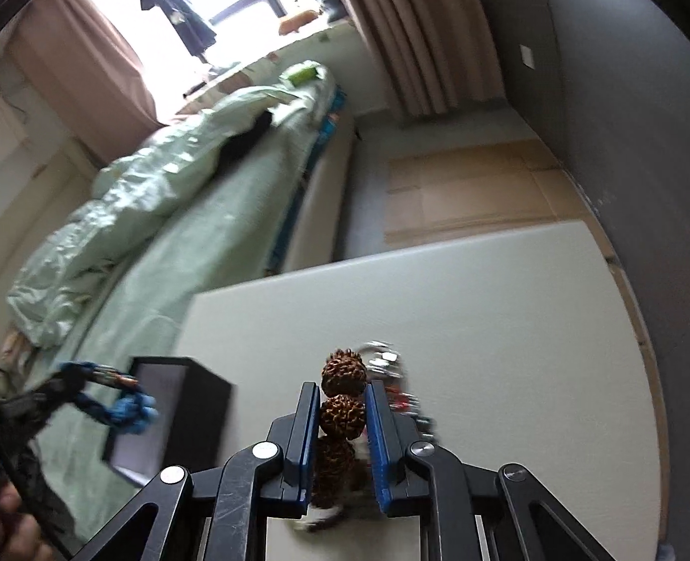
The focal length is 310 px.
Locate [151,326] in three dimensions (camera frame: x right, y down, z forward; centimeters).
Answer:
(-27.5, 5.9, 37.1)

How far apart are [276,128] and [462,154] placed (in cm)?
75.1

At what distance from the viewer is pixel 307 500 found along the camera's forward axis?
0.202 feet

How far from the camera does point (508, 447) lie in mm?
140

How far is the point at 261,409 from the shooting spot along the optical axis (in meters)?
0.225

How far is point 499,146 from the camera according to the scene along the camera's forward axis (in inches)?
41.42

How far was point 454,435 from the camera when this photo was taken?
159 mm

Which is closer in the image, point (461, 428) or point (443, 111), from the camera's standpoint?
point (461, 428)

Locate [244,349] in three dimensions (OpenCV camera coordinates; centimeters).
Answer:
(-9.5, 6.4, 27.4)

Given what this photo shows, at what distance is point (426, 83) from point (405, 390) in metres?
1.463

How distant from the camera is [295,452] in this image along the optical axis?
7.3 centimetres

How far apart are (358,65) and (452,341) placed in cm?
157.0

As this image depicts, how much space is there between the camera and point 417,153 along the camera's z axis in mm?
1220

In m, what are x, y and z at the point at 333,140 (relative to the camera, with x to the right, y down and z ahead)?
(-0.041, -0.514, 1.042)

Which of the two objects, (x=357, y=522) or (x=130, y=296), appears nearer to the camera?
(x=357, y=522)

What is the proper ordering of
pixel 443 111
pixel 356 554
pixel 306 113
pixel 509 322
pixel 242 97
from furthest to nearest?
pixel 443 111, pixel 306 113, pixel 242 97, pixel 509 322, pixel 356 554

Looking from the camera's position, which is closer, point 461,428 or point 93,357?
point 461,428

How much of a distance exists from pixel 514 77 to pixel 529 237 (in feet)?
4.368

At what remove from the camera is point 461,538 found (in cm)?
4.0

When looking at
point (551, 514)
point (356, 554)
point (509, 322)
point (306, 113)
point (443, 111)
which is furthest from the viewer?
point (443, 111)

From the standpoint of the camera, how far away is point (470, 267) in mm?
231

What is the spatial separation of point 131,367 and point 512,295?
34.7cm

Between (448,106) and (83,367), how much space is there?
5.272 ft
